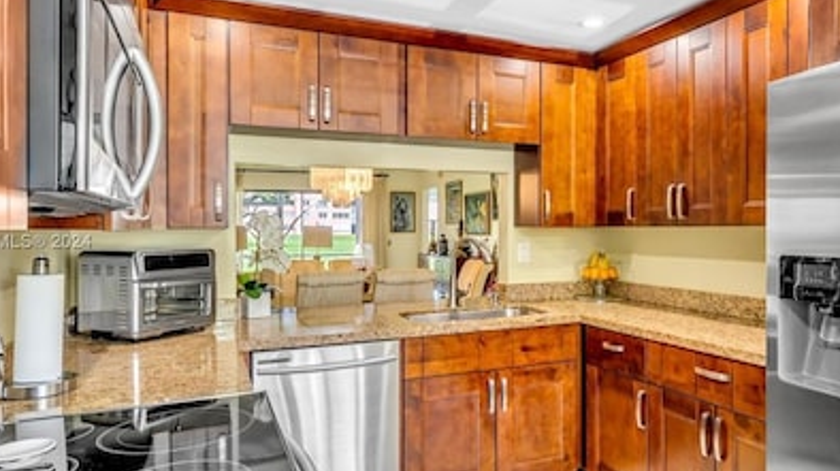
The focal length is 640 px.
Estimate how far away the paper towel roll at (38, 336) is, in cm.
173.0
